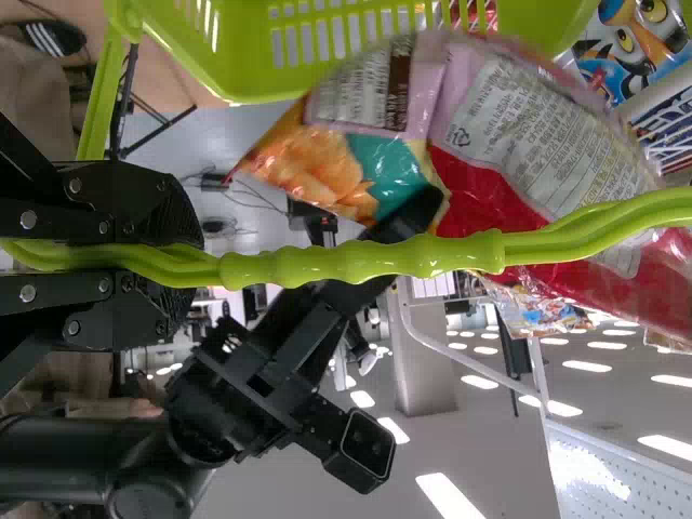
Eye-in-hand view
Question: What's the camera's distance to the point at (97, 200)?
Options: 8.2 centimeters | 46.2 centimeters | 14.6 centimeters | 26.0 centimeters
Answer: 14.6 centimeters

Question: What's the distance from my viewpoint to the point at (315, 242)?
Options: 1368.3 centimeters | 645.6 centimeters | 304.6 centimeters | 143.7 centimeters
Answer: 304.6 centimeters

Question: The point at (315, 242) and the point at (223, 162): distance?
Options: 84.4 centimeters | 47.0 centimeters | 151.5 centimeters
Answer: 84.4 centimeters

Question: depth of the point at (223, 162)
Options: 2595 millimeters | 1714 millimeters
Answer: 2595 millimeters

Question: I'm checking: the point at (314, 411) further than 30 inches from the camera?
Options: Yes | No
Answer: No

